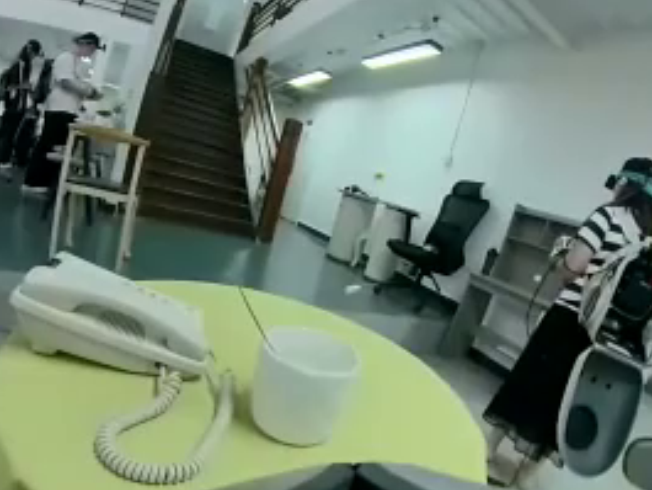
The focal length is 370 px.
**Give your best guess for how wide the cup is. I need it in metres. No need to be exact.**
0.09 metres.

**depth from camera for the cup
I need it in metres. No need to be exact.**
0.30 metres.

